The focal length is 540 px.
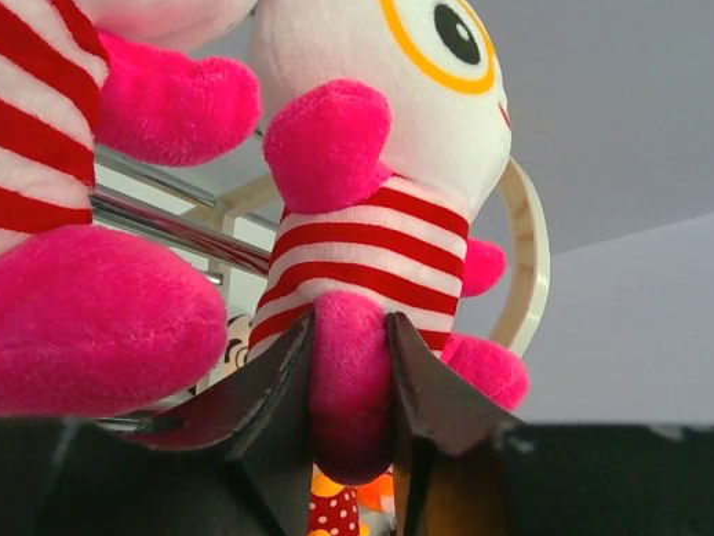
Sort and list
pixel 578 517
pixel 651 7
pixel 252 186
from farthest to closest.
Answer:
pixel 651 7, pixel 252 186, pixel 578 517

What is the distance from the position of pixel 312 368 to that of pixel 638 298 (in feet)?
2.822

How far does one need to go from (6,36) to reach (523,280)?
0.202m

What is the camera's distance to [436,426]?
0.238ft

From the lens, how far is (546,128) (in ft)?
1.926

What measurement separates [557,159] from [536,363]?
16.14 inches

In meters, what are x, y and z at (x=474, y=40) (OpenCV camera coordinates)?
(0.037, -0.072, 0.169)

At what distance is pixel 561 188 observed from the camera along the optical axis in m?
0.718

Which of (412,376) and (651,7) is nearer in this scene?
(412,376)

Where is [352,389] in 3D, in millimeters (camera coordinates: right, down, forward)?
(-1, 27, 122)

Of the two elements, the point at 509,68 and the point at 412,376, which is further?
the point at 509,68

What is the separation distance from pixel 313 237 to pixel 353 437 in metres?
0.055

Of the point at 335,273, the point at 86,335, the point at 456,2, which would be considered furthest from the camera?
the point at 456,2

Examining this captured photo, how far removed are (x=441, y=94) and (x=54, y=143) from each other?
10.1cm

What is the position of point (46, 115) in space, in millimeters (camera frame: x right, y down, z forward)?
(-51, -25, 89)

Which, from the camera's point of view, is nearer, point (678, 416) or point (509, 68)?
point (509, 68)

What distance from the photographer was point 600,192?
730 mm

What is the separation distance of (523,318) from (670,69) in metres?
0.413

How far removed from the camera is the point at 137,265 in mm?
87

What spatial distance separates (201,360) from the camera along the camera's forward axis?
3.53 inches

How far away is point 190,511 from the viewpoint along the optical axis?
0.177ft

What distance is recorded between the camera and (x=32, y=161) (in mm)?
88

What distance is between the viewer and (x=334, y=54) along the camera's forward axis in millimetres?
147
